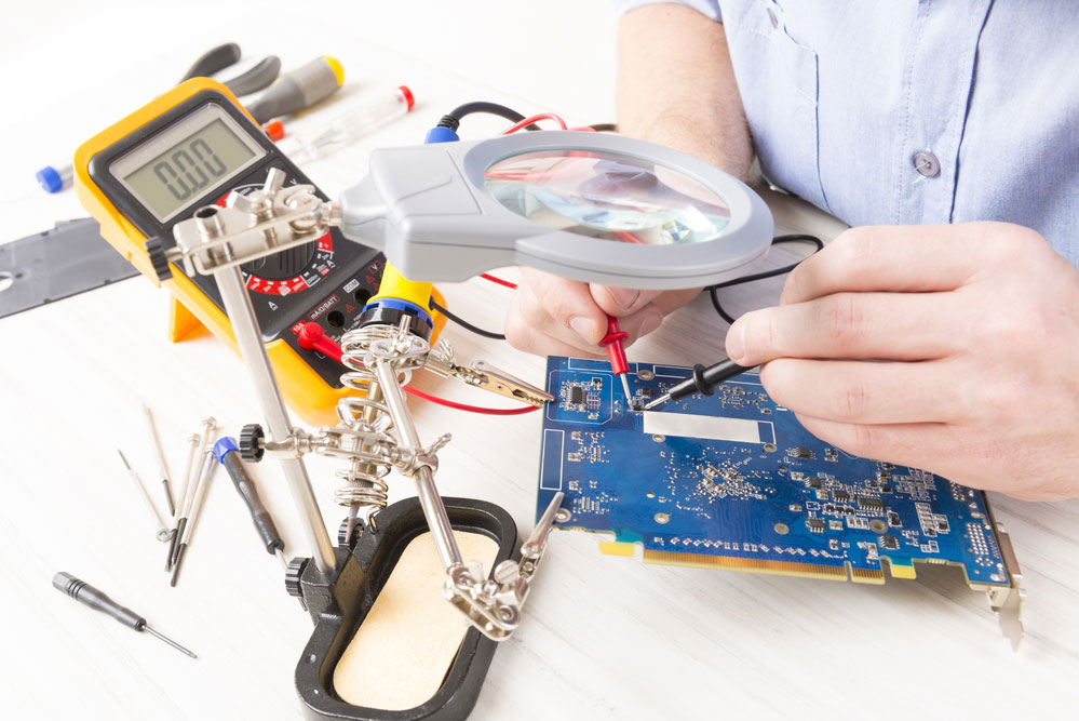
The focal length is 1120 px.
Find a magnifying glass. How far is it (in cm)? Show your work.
Position in the image: (557, 212)
Edges: (340, 199), (771, 222)
Size in the image = √((771 − 340)² + (222 − 199)²) = 432 px
Actual size ≈ 14.1 cm
Distance = focal length × actual size / size in the image = 1120 × 14.1 / 432 = 36.6 cm
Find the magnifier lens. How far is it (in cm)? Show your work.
Position in the image: (607, 197)
Edges: (484, 175), (728, 218)
Size in the image = √((728 − 484)² + (218 − 175)²) = 248 px
Actual size ≈ 8.7 cm
Distance = focal length × actual size / size in the image = 1120 × 8.7 / 248 = 39.3 cm
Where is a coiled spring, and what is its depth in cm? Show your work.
Position in the image: (369, 410)
Edges: (354, 505), (382, 325)
Size in the image = √((382 − 354)² + (505 − 325)²) = 182 px
Actual size ≈ 7.1 cm
Distance = focal length × actual size / size in the image = 1120 × 7.1 / 182 = 43.7 cm
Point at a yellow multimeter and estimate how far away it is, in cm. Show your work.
Position in the image: (201, 175)
Edges: (126, 117), (353, 392)
Size in the image = √((353 − 126)² + (392 − 117)²) = 357 px
Actual size ≈ 17.6 cm
Distance = focal length × actual size / size in the image = 1120 × 17.6 / 357 = 55.2 cm
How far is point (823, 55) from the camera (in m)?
0.593
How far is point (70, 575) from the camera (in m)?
0.476
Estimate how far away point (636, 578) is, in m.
0.471
